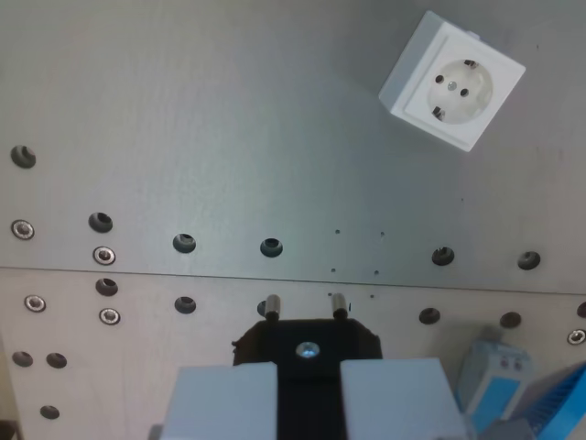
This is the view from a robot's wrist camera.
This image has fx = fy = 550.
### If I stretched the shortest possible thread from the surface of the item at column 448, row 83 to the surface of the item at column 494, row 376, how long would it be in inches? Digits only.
8

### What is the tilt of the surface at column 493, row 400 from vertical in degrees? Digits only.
87

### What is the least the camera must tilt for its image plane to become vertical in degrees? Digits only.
63

